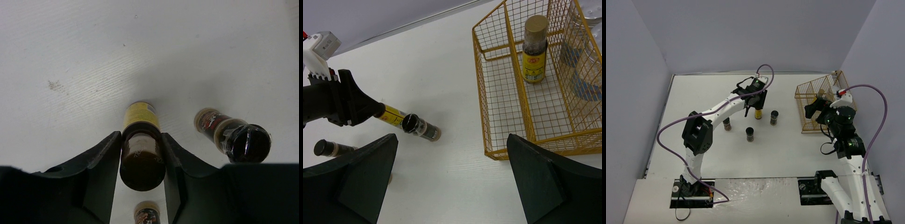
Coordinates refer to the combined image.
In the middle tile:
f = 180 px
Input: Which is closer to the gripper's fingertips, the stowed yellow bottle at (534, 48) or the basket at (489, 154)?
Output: Should be the basket.
